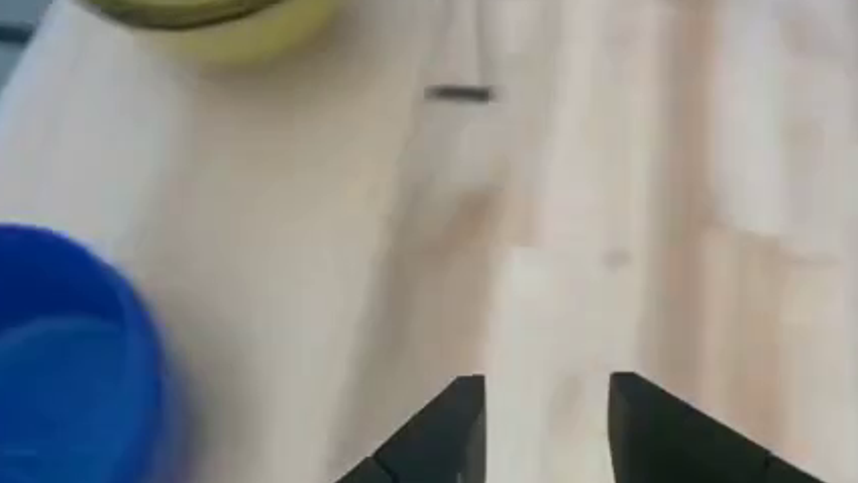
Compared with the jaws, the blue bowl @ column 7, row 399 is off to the left.
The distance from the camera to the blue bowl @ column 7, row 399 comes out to 10 inches.
